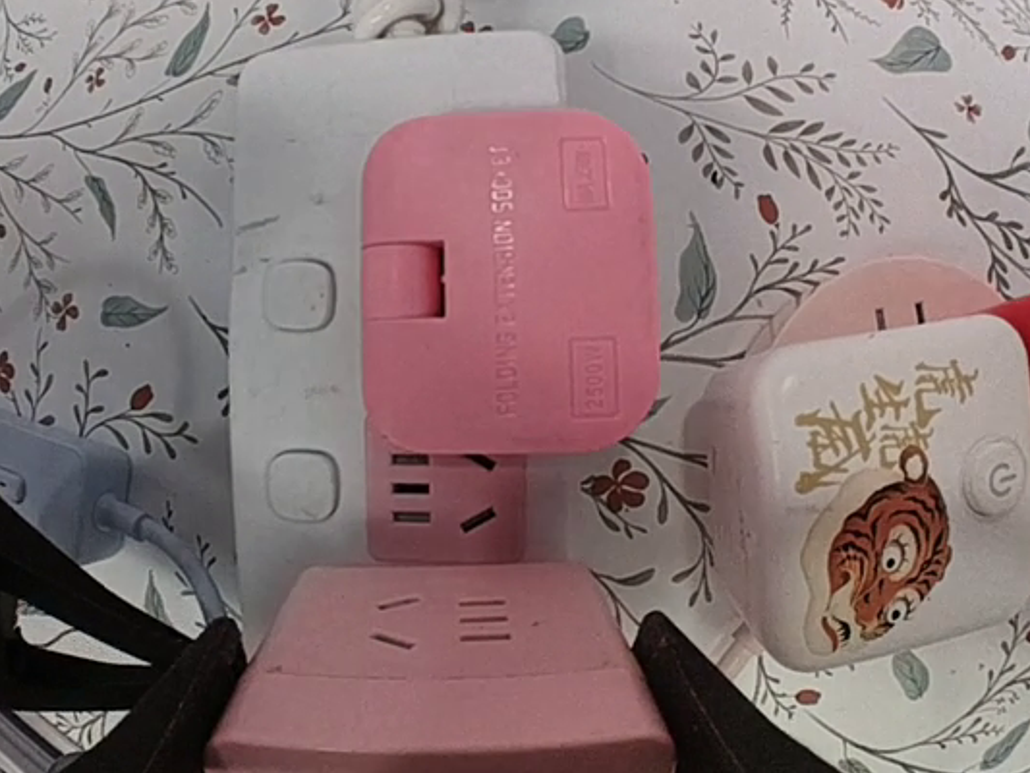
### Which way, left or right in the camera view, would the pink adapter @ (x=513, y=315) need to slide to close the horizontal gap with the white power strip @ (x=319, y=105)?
Left

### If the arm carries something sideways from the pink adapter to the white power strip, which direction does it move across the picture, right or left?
Left

